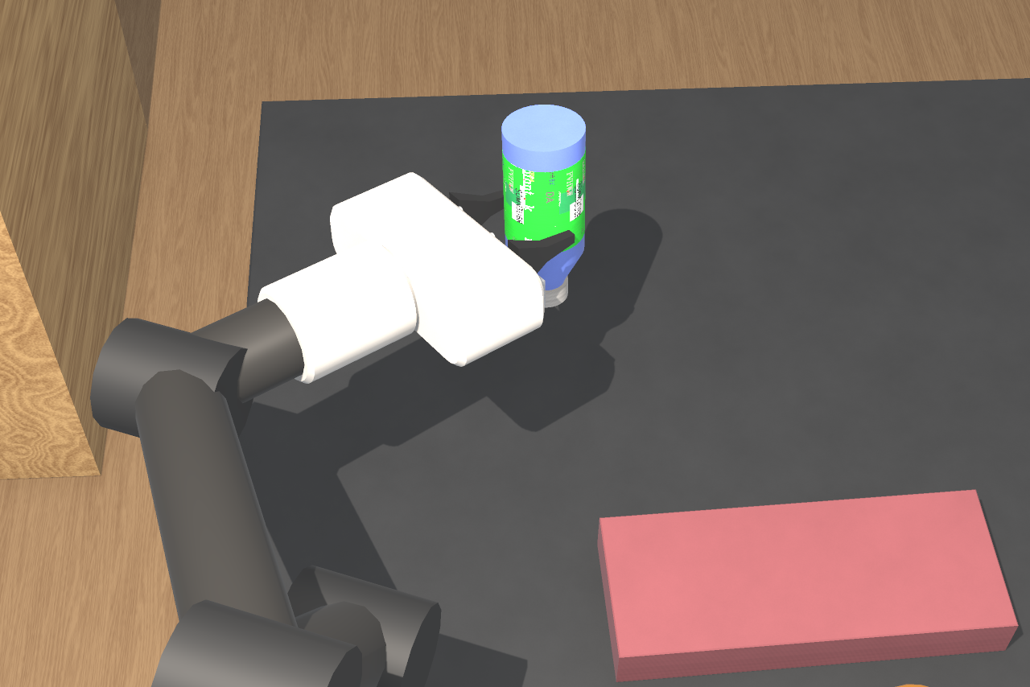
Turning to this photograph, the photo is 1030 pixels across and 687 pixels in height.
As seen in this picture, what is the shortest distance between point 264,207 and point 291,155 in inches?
2.34

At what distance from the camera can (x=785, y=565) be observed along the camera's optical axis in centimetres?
102.7

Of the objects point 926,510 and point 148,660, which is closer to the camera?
point 926,510

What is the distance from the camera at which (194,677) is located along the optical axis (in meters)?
0.65

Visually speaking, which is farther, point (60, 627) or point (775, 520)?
point (60, 627)

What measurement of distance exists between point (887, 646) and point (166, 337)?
48.9cm

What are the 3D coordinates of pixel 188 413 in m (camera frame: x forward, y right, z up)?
(0.831, -0.171, -0.036)

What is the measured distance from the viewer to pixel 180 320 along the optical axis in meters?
2.14

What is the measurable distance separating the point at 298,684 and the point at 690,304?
2.048 ft

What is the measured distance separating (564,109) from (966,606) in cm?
40.6

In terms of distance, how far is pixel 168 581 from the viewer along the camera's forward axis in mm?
1895

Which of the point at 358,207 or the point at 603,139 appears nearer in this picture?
the point at 358,207

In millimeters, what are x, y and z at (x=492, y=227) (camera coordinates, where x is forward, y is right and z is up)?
(1253, -17, 92)

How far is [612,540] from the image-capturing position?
1039 millimetres

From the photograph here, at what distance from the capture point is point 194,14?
251.3 centimetres

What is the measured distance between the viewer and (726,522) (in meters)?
1.05

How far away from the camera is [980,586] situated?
1.02m
